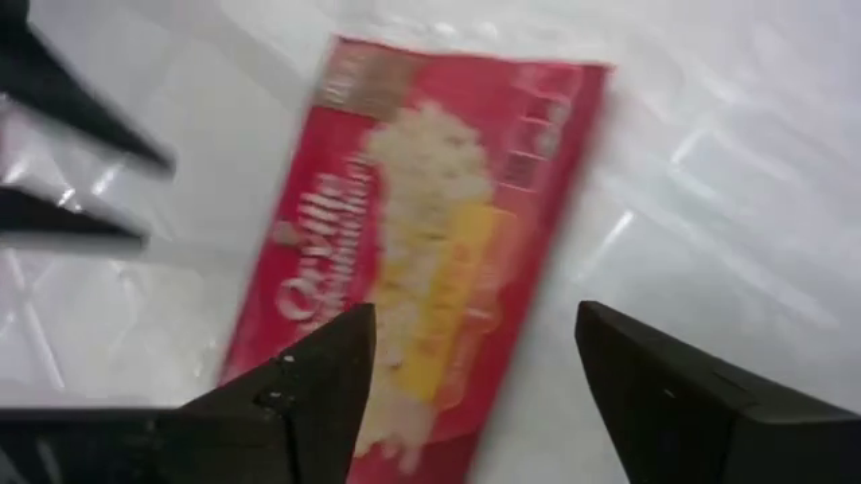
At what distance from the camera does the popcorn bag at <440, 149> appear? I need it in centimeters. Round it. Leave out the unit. 15
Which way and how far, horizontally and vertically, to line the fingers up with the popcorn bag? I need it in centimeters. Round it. 1 to the left, then 3 up
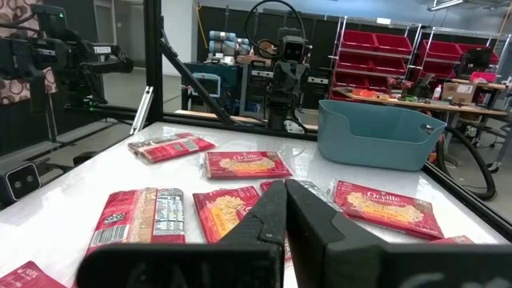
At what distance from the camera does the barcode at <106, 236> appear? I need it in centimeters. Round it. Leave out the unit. 29
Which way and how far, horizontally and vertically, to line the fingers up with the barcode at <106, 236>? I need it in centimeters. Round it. 18 to the left, then 15 down
